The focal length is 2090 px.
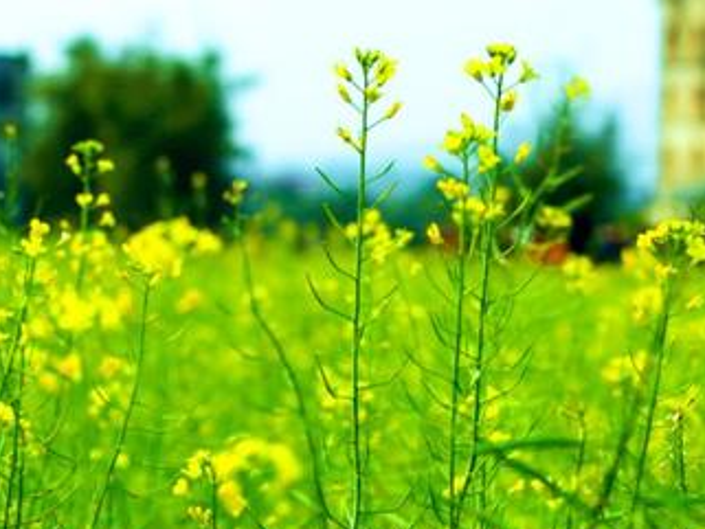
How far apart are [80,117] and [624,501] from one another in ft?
151

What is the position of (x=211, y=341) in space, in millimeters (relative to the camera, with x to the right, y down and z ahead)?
(-528, 290, 7964)

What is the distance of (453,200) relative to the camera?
114 inches

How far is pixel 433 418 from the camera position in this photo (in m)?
3.66

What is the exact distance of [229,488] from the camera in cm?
225

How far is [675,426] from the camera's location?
2910mm

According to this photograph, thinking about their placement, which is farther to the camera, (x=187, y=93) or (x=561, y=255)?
(x=187, y=93)

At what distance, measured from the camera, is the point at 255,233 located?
1440 centimetres

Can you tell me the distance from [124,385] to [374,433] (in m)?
1.53

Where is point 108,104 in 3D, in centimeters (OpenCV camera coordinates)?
(-545, -359, 4748)

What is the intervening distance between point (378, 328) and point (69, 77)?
4407 cm

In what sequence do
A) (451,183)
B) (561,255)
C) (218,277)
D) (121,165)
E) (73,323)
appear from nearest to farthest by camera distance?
(73,323) < (451,183) < (561,255) < (218,277) < (121,165)

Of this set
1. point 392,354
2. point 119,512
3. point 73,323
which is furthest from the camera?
point 392,354

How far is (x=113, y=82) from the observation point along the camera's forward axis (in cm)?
4766

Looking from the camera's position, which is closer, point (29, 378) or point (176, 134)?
point (29, 378)

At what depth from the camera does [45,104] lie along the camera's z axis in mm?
49264

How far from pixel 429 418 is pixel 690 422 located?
24.1 inches

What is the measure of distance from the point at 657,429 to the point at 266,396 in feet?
12.7

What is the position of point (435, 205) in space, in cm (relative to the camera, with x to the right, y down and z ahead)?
(12, -9, 309)

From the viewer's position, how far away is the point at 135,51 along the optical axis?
48.4 m

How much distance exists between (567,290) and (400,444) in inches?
65.0

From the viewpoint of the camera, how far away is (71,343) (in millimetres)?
4018

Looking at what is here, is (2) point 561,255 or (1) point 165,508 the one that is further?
(2) point 561,255
